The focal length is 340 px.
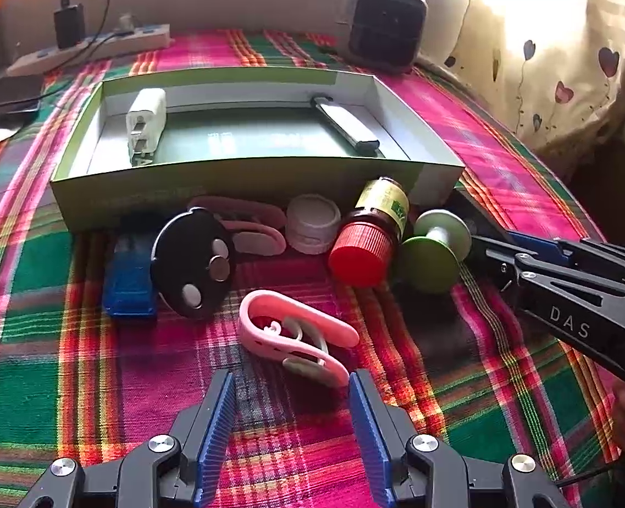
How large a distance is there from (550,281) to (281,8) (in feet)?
2.02

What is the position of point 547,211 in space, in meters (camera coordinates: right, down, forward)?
(0.232, -0.048, 0.275)

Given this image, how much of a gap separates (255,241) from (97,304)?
80 mm

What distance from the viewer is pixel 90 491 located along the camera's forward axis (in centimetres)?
5.1

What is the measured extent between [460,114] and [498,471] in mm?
432

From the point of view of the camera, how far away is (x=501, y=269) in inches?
6.35

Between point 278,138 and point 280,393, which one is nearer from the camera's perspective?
point 280,393

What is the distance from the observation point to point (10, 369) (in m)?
0.10

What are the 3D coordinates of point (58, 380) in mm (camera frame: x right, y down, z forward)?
(-104, 49, 103)

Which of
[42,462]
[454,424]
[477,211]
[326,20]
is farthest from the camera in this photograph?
[326,20]

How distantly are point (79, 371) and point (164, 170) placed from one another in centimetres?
9.7

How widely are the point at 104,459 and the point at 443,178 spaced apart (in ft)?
0.77

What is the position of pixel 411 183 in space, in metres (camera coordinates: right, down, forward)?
(0.061, -0.044, 0.202)

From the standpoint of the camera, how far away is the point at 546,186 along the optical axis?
1.044 feet

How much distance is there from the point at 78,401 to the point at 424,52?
0.72m

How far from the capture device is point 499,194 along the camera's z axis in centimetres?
26.5

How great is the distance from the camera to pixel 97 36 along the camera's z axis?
0.33 m

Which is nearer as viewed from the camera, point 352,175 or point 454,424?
point 454,424

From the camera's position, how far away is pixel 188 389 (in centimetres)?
11.6

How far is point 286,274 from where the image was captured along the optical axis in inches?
6.37

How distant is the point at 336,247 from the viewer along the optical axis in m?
0.15

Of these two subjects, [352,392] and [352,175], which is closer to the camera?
[352,392]

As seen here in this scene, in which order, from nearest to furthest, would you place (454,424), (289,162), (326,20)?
(454,424) → (289,162) → (326,20)
